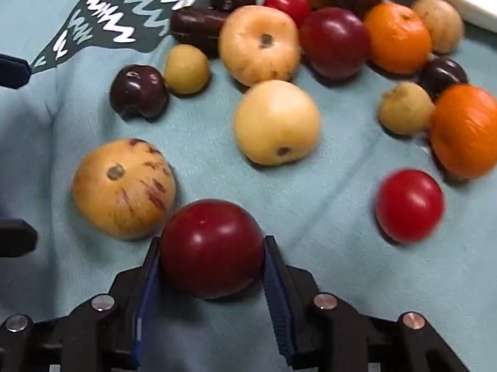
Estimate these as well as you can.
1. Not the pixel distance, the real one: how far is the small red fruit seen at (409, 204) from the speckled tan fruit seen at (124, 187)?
about 11.5 centimetres
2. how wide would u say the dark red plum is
about 3.8 centimetres
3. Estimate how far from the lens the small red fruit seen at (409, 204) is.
about 10.2 centimetres
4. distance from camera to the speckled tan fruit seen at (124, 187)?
about 11.7 centimetres
